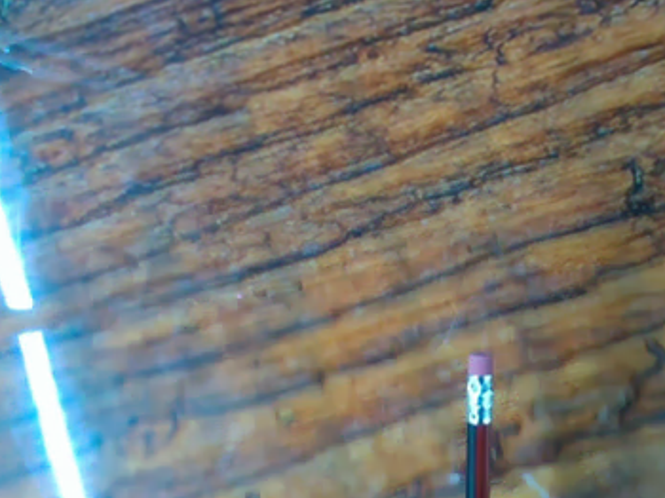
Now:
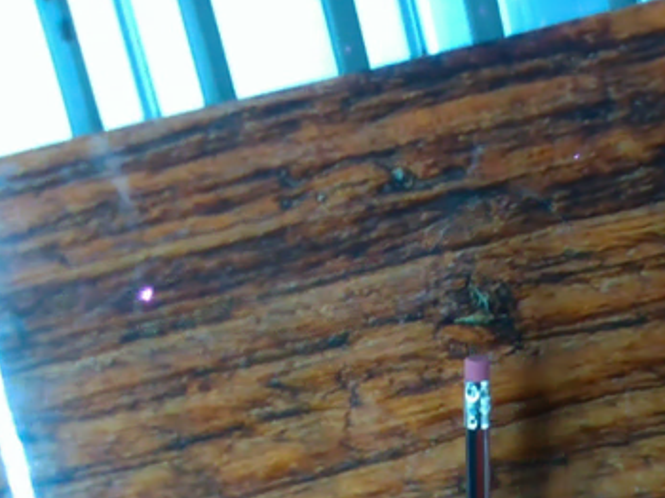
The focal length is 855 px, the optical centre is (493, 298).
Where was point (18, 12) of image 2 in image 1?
out of view
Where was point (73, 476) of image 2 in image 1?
[261, 144]
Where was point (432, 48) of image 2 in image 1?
out of view
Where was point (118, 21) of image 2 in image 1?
out of view
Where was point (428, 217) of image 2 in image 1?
out of view
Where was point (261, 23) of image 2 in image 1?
out of view
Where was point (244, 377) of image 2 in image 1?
[406, 45]
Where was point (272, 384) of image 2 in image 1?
[430, 50]
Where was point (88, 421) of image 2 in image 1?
[274, 93]
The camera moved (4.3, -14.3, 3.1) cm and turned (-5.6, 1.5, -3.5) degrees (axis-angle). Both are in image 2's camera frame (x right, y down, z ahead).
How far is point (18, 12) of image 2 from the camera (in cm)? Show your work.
Same point in image 1: out of view, so can't triangulate
Estimated depth ≈ 24.4 cm
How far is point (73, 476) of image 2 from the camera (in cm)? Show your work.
Same point in image 1: (261, 144)
Lens distortion: small
Without the rotation = (261, 144) rotated by (5.6, -1.5, 3.5) degrees = (244, 39)
Shift in y = 39 − 476 = -437 px
Pixels from centre = 39 − 298 = -259 px
Depth = (focal length × move down − pixels from centre × move ahead) / shift = (855 × (-14.3) − (-259) × 3.1) / (-437) = (-12226.5 − (-802.9)) / (-437) = -11423.6 / (-437) = 26.1 cm
